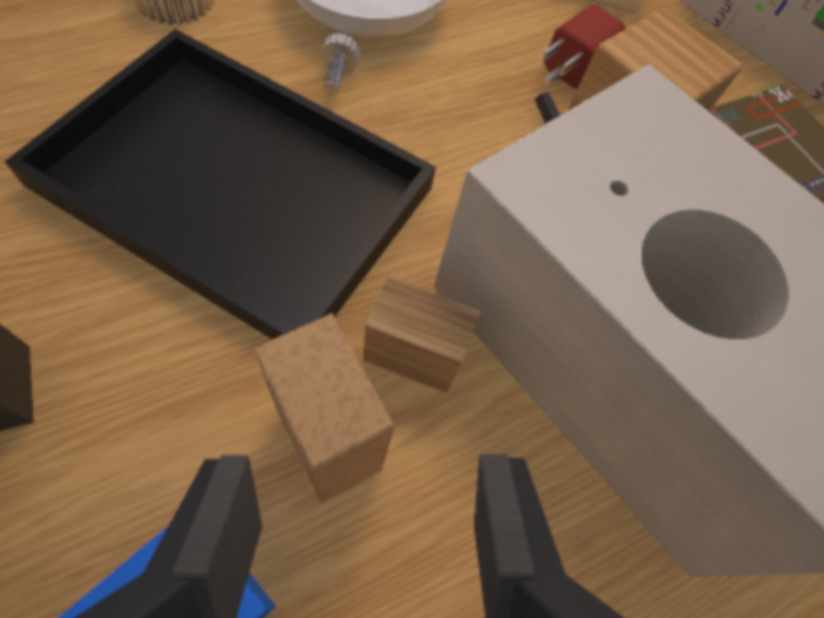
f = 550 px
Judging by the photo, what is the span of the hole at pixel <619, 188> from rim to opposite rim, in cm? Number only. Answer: 0.6
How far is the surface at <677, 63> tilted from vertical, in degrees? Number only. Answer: 90
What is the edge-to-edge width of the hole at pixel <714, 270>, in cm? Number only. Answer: 4.5
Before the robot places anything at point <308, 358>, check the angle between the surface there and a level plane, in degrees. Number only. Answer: 0
